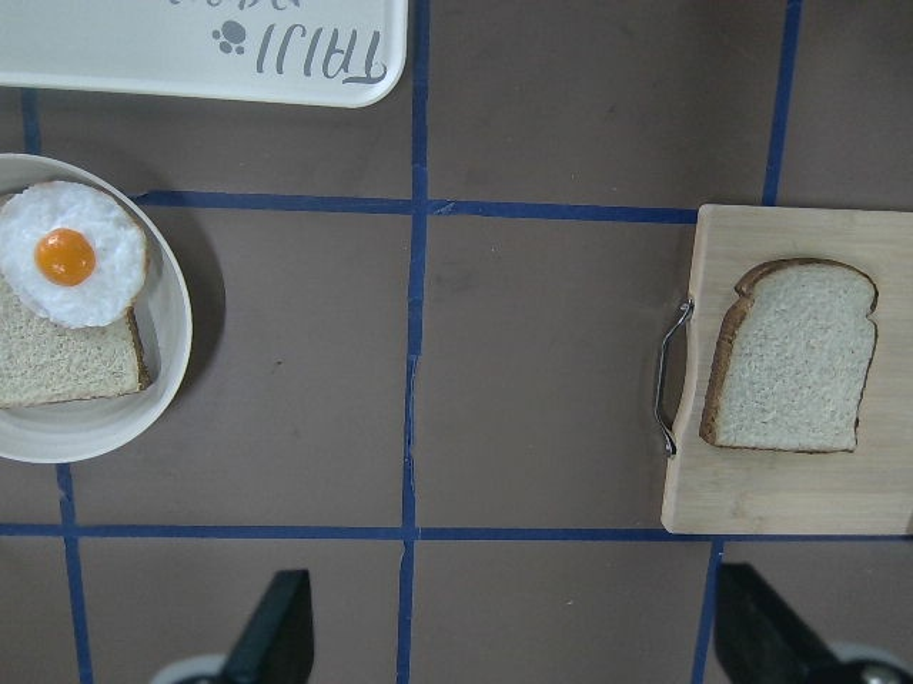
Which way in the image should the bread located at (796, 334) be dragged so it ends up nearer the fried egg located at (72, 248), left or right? left
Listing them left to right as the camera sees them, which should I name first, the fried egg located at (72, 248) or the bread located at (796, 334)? the fried egg
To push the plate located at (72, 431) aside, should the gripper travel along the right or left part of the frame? left
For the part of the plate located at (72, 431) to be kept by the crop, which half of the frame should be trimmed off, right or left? right
